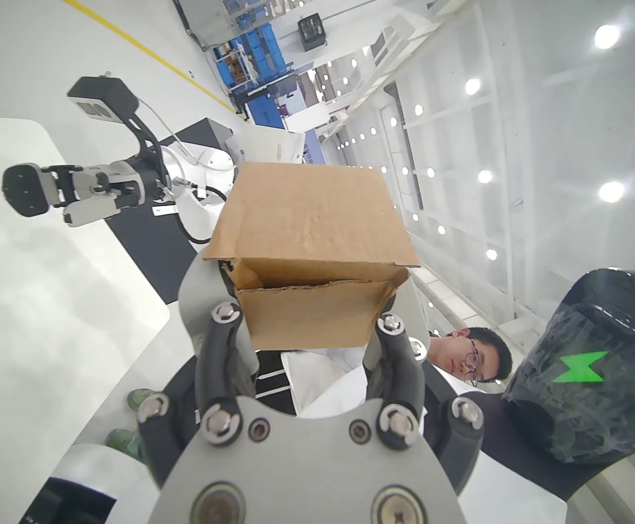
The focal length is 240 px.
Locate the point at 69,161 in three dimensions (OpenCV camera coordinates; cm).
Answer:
(-139.5, -60.5, 127.1)

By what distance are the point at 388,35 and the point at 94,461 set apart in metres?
8.012

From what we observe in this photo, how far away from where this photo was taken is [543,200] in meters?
3.412

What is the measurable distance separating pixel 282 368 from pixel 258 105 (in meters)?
7.371

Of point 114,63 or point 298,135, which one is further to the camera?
point 114,63

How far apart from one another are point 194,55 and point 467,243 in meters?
6.929

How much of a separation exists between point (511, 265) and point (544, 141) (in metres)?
2.183

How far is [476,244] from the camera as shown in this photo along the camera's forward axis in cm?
512.1

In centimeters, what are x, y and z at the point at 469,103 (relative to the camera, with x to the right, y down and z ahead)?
(289.9, -293.9, 409.8)

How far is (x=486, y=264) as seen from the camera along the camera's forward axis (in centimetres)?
504.8

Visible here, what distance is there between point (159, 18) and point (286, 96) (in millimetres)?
3949

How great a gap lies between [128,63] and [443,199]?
20.029 ft

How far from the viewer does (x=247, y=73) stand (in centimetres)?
589.2

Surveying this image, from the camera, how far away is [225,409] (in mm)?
61

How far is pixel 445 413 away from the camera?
72mm

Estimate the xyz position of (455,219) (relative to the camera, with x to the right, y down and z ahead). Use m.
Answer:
(3.398, -1.070, 5.457)

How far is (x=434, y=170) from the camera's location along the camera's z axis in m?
5.596

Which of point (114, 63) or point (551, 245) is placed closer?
point (114, 63)

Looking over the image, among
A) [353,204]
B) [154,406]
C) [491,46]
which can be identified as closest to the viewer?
[154,406]

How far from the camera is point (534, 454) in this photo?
0.229 m

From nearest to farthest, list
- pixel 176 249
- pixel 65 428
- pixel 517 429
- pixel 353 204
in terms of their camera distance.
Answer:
pixel 353 204 → pixel 517 429 → pixel 65 428 → pixel 176 249

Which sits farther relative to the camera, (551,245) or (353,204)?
(551,245)

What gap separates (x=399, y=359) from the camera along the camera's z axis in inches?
3.07
